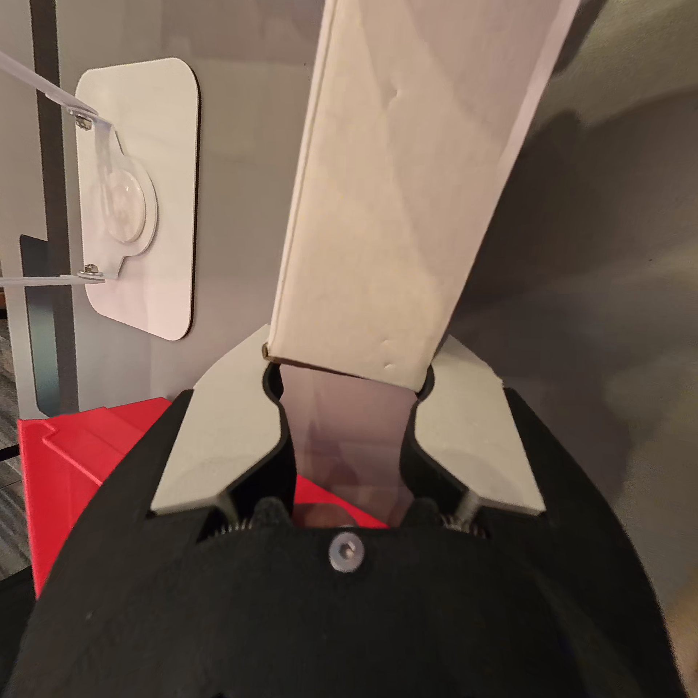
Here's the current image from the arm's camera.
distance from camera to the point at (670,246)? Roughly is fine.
~0.13 m
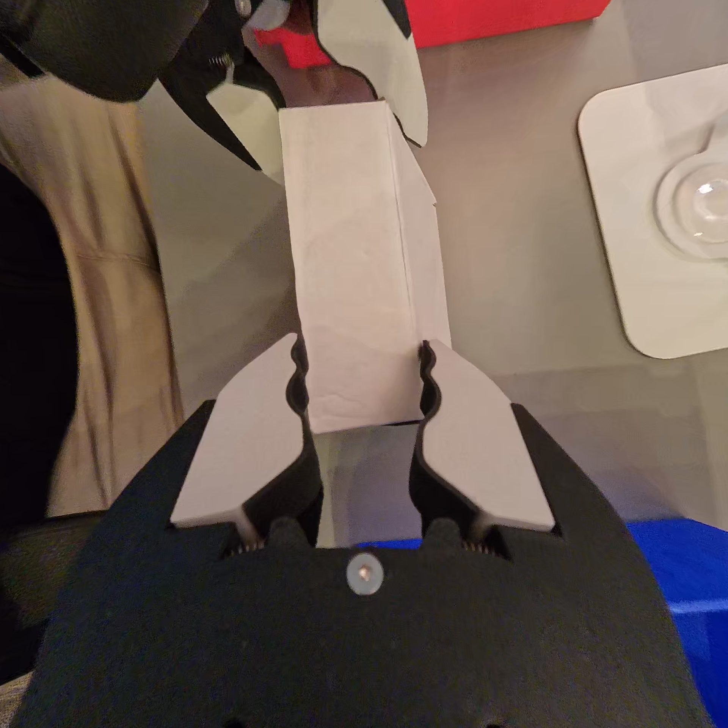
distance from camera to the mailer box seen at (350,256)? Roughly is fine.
~0.14 m
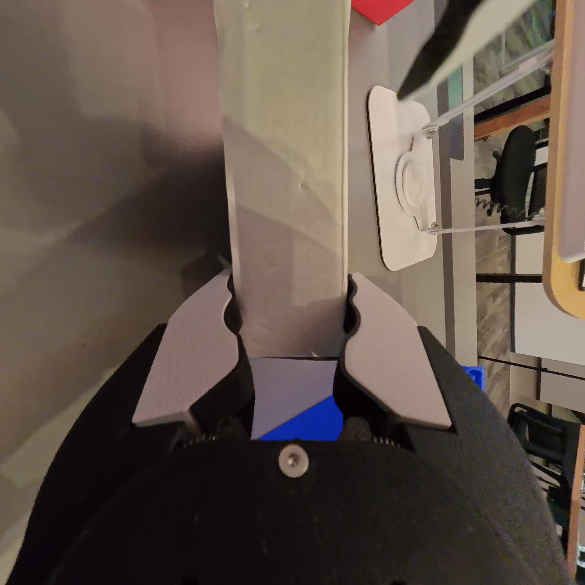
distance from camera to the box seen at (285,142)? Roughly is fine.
~0.10 m
